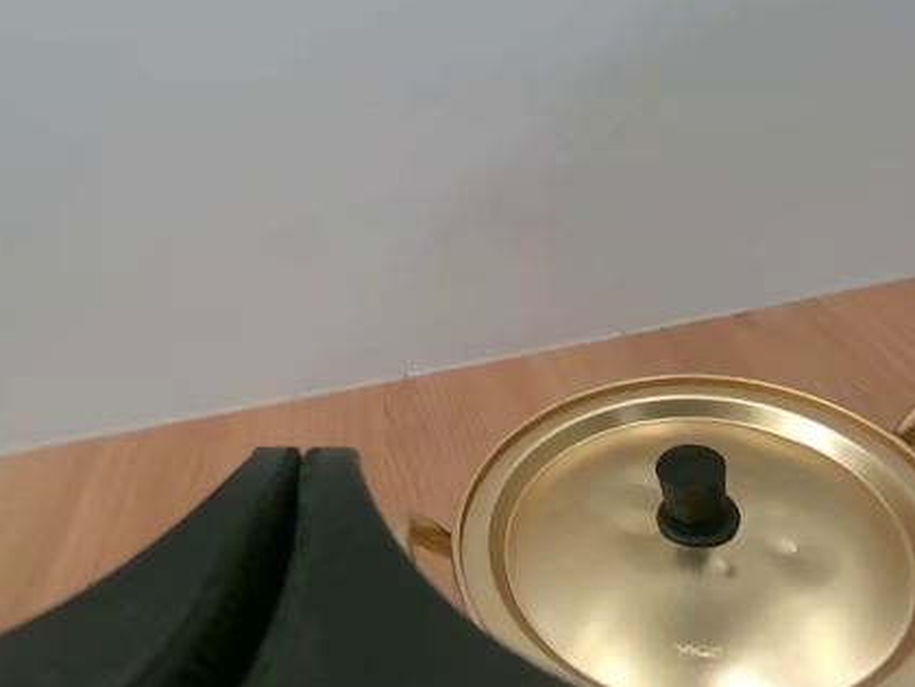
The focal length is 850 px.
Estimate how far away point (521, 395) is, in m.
0.491
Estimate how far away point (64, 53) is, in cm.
42.6
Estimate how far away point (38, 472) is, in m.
0.520
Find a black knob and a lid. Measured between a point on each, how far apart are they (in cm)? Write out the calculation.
Black knob: pixel (698, 513), depth ≈ 27.9 cm
Lid: pixel (726, 555), depth ≈ 27.4 cm
Offset in the image plane ≈ 1.5 cm
Depth offset = 27.9 - 27.4 = 0.5 cm
Distance = sqrt(offset in the image plane^2 + depth offset^2) = sqrt(1.5^2 + 0.5^2) = 1.6 cm
